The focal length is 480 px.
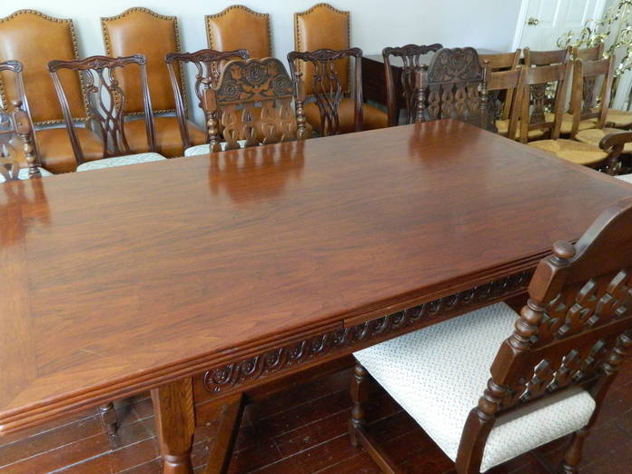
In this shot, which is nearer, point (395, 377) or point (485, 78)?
point (395, 377)

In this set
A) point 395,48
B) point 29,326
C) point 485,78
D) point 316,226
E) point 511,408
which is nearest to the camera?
point 29,326

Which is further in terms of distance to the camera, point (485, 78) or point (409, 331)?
point (485, 78)

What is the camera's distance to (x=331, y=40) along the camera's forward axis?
3.33m

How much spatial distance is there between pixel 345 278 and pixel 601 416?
4.02ft

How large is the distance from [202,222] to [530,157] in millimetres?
1143

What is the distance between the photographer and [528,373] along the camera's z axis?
2.96ft

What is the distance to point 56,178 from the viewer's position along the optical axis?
1385 millimetres

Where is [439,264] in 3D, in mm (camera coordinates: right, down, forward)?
(258, 58, 1005)

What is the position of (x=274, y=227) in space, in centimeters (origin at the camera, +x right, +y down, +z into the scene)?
(-10, -2, 114)

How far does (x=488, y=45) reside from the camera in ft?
14.0

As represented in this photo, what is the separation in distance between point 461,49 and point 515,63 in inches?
55.6

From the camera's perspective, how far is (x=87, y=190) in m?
1.32

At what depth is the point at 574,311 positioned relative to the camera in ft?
2.75

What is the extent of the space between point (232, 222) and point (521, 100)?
2.14 meters

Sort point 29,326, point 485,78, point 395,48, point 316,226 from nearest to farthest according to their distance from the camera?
point 29,326, point 316,226, point 485,78, point 395,48

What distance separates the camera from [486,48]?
13.9 ft

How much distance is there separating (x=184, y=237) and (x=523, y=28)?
13.2 ft

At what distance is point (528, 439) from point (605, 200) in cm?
71

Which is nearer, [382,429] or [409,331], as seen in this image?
[409,331]

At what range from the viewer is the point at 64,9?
105 inches

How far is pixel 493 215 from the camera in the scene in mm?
1227

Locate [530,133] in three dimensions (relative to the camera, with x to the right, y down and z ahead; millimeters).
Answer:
(1351, -654, 3069)
